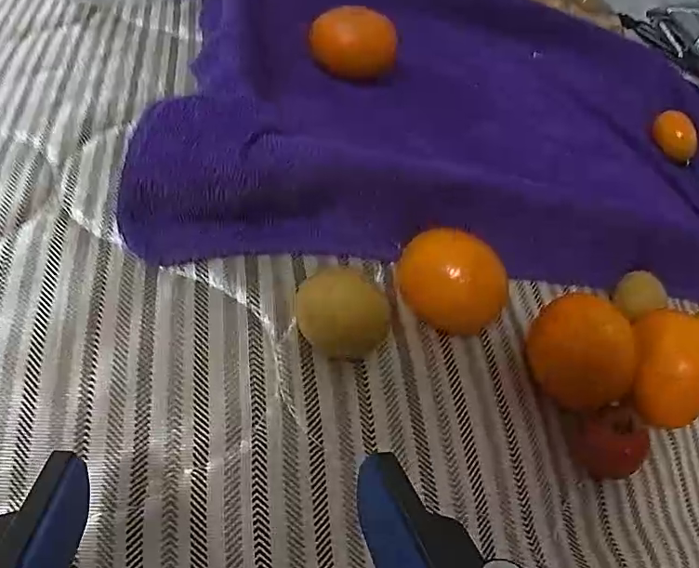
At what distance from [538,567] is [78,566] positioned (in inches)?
4.86

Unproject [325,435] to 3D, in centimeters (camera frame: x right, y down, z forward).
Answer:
(-0.6, 4.1, 15.4)

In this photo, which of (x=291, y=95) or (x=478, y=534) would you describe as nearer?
(x=478, y=534)

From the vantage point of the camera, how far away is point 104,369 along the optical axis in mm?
146

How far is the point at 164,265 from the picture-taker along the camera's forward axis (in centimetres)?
17.3

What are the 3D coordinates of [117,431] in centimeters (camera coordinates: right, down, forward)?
(-5.9, 3.8, 13.6)

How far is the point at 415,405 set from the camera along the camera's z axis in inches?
6.60

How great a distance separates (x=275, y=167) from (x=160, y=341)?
0.197ft

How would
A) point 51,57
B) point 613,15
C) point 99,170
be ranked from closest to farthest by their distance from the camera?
point 99,170
point 51,57
point 613,15

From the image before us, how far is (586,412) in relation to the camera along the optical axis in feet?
0.57

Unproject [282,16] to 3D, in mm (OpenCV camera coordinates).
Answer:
(-29, -140, 274)

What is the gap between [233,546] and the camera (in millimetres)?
127

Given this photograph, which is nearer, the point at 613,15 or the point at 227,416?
the point at 227,416

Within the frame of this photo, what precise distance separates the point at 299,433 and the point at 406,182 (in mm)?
83

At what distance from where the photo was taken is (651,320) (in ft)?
0.60

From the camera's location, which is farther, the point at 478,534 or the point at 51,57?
the point at 51,57

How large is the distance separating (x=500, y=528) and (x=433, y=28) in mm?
282

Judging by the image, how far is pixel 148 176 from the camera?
0.514ft

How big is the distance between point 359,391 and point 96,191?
114 mm

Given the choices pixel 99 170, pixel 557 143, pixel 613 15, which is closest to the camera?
pixel 99 170

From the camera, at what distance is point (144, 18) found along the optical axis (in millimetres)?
270

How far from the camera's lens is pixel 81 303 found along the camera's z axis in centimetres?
15.6

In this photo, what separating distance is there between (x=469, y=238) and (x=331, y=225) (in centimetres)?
4.5
